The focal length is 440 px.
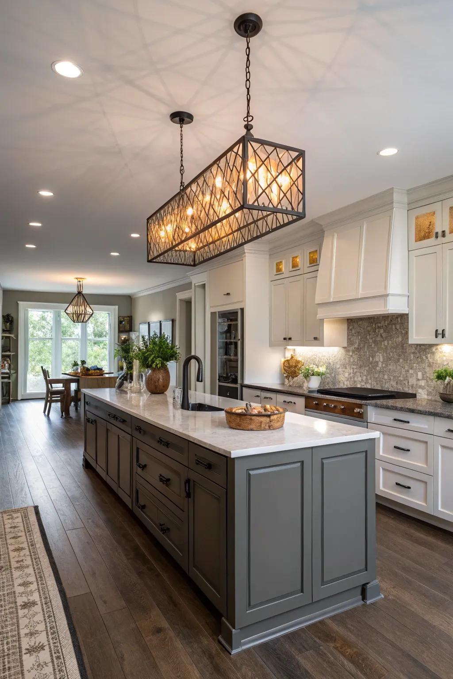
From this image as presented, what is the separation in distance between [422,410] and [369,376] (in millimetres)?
1263

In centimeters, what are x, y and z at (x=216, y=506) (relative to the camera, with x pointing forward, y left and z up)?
(208, 5, -80)

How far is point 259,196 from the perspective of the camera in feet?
6.60

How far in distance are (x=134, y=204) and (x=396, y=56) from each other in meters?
2.78

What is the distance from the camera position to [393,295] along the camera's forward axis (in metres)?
3.82

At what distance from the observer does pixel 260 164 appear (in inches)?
79.5

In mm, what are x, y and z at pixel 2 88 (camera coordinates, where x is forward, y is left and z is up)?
(2322, 1190, 1336)

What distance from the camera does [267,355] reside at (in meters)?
5.82

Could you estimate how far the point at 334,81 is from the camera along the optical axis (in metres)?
2.26

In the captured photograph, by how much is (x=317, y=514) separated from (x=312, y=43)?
2.21m

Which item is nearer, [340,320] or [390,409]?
[390,409]

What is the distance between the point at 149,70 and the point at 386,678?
2.92 metres

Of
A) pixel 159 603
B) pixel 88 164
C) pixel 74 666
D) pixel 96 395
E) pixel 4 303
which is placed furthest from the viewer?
pixel 4 303

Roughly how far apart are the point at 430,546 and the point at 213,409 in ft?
5.86

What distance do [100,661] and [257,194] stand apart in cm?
217

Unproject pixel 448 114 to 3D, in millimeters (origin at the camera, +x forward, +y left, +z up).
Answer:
(2602, -1323, 1339)

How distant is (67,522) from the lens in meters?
3.38

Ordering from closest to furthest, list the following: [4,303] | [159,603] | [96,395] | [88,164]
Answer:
[159,603] < [88,164] < [96,395] < [4,303]

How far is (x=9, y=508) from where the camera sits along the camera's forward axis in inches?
144

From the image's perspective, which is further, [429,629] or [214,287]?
[214,287]

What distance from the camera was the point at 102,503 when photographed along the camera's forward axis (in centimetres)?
377

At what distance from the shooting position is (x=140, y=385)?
4.33 meters

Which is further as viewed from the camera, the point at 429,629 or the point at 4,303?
the point at 4,303
